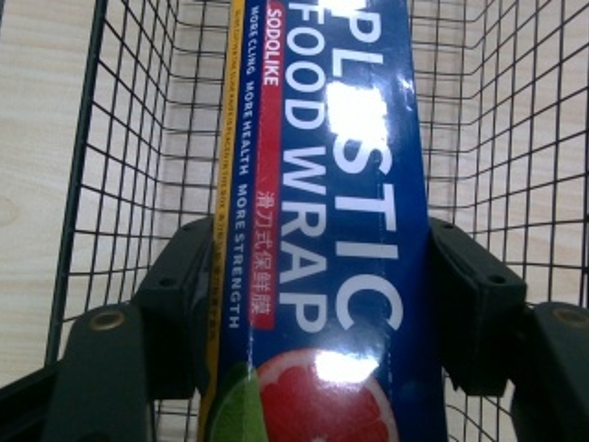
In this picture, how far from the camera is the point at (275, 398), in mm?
about 74 millimetres
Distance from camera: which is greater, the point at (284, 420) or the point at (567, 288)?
the point at (567, 288)
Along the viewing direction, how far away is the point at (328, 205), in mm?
about 90 millimetres
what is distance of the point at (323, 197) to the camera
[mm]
about 90 millimetres
